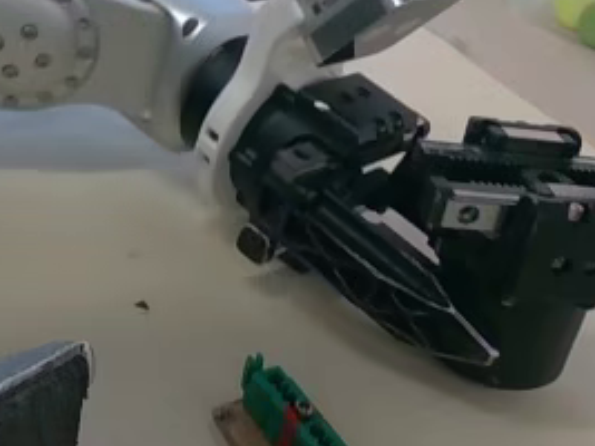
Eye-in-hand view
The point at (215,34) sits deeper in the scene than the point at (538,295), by 6 centimeters.
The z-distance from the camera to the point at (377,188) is 27 centimeters.
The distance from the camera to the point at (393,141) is 27 centimeters.
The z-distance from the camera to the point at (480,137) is 26 centimeters.
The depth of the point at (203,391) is 24 centimeters.
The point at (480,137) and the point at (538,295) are 5 centimeters apart.
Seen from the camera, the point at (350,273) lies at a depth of 27 centimeters.
